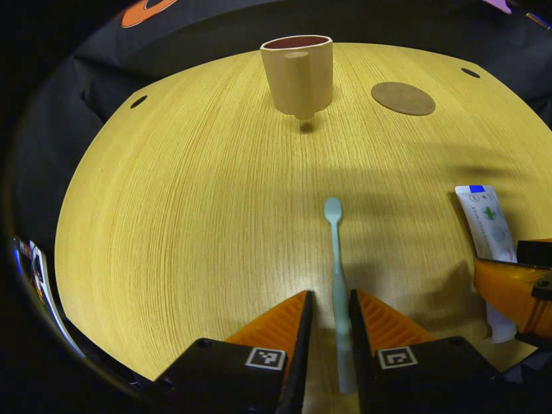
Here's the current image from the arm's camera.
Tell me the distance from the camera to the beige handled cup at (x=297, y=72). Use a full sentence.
The depth of the beige handled cup at (x=297, y=72) is 13.7 centimetres.

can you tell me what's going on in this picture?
a gripper with orange and black fingers is over a pale wooden table, around a slim pale-green toothbrush, with a cup, a round coaster and a white tube also on the table.

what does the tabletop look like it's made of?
it looks like light wood or a wood-grain laminate.

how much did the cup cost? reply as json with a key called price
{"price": "can't tell from the photo"}

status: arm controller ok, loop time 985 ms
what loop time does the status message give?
985 ms

